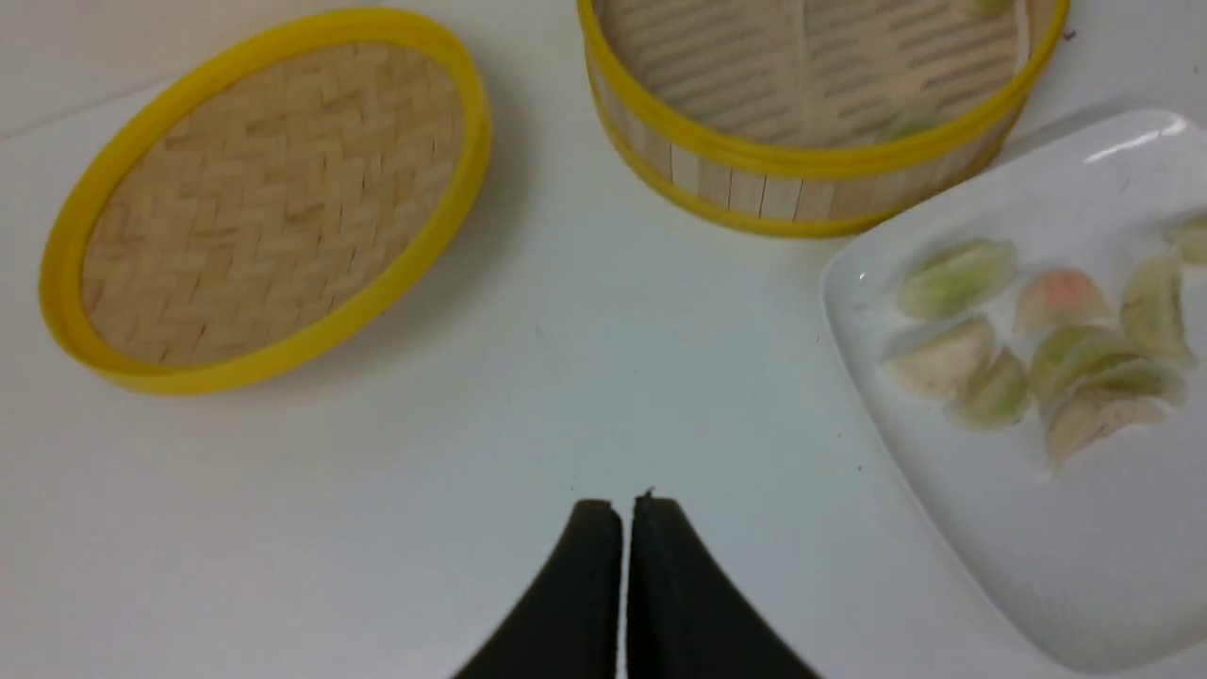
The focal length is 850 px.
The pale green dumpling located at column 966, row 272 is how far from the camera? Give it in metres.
Close to 0.427 m.
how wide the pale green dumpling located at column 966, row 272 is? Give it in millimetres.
That'd be about 33 mm.
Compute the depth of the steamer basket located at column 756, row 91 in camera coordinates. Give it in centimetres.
46.5 cm or so.
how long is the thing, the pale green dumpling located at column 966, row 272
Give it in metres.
Around 0.064 m long.
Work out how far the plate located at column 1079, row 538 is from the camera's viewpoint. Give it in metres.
The plate located at column 1079, row 538 sits about 0.394 m away.
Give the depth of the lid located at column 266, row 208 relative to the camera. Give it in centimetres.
I'd estimate 48.4 cm.
